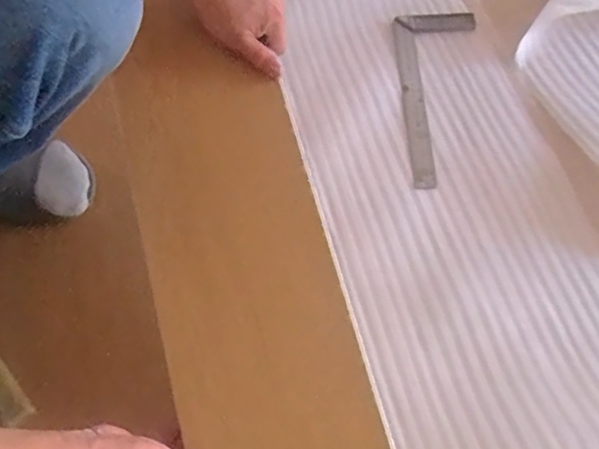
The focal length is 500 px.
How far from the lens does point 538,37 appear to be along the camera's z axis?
0.727 metres

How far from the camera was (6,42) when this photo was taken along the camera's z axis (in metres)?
0.311

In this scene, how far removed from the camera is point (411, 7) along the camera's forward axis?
0.786 m

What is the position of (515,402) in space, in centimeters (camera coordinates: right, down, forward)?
(22.2, 18.3, 50.0)

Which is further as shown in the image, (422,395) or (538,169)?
(538,169)

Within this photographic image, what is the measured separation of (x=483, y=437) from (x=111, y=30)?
1.582ft

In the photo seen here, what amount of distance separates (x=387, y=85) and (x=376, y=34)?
0.101 metres

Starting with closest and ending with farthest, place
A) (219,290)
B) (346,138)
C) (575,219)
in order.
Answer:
(219,290) → (575,219) → (346,138)

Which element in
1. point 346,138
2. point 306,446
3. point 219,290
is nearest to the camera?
point 306,446

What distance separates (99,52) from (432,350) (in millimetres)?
425

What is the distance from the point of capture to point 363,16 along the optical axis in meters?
0.784

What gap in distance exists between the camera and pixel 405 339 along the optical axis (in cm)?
55.0

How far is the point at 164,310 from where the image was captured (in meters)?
0.505

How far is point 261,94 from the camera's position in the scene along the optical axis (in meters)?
0.557

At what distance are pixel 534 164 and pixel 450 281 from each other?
0.206m

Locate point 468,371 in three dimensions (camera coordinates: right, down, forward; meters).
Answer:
(0.182, 0.158, 0.523)

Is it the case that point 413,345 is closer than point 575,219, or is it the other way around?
point 413,345

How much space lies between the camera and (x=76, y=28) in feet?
1.042

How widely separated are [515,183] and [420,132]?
0.142 metres

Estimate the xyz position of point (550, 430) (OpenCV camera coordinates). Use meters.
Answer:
(0.251, 0.205, 0.481)

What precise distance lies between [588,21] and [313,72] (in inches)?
16.22

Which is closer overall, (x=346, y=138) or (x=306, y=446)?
(x=306, y=446)

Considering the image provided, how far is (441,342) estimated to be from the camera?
1.788 feet
